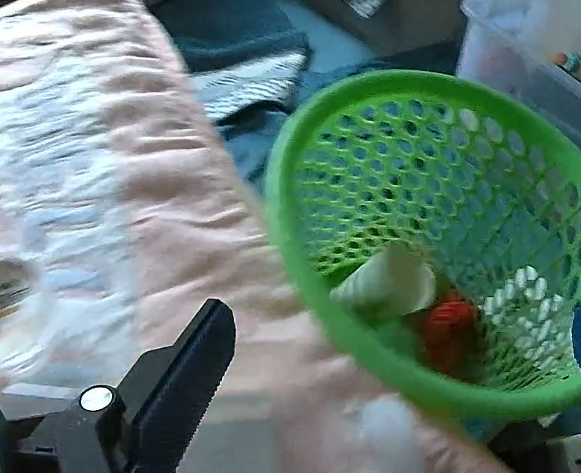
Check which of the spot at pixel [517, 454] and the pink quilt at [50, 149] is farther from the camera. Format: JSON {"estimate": "spot at pixel [517, 454]"}
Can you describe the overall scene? A round plastic basket with holes in its sides stands beside a surface covered in pink and pale patterned fabric. A whitish item and a red item lie inside the basket. Dark fabric and part of a clear container are visible in the background, and black gripper parts show at the lower left.
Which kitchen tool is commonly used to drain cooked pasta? A colander
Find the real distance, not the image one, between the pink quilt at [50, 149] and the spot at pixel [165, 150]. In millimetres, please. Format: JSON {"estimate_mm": 87}
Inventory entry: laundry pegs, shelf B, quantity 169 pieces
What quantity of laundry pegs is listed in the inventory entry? 169 pieces
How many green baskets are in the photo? There is one green basket.
